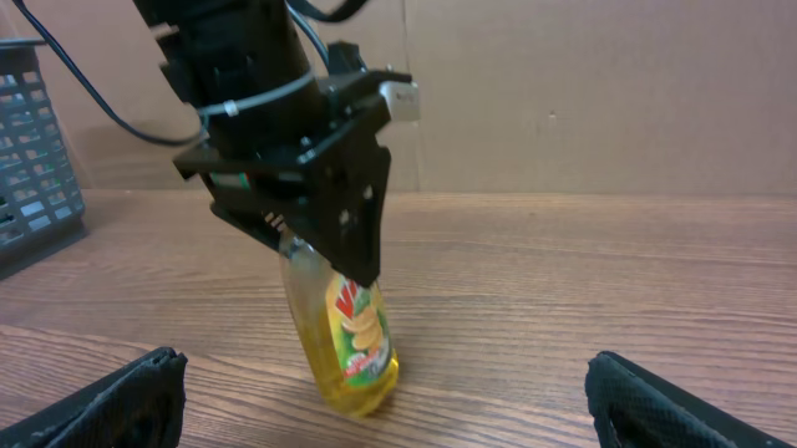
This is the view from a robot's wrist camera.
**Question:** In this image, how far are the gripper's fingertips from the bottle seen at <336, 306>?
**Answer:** Around 5.2 in, I'd say.

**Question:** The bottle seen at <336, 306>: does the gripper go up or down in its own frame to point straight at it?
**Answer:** You'd move down.

